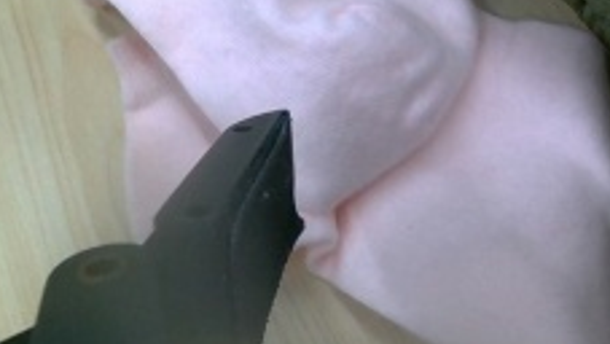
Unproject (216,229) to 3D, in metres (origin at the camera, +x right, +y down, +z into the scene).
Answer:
(-0.010, 0.006, 0.071)

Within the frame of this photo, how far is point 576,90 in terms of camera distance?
5.29 inches

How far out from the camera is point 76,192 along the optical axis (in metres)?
0.164

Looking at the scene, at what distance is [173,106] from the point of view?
16.2 cm

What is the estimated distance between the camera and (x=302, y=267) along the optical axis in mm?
143

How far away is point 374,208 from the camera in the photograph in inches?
5.52

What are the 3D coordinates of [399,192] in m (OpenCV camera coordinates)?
(0.023, 0.005, 0.140)

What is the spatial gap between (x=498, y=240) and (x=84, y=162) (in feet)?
0.357

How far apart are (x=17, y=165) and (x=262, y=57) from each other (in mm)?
81

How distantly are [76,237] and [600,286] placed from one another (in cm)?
12.7

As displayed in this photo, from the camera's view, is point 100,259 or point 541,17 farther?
point 541,17

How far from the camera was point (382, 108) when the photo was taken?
0.132 meters

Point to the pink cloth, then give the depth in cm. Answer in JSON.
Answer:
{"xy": [428, 143], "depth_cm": 14.1}

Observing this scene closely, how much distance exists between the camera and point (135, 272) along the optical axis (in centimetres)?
7.0

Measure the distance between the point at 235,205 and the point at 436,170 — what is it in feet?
0.250

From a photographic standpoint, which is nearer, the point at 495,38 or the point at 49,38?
the point at 495,38

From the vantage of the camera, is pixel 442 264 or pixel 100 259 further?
pixel 442 264

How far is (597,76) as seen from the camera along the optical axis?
0.134 m
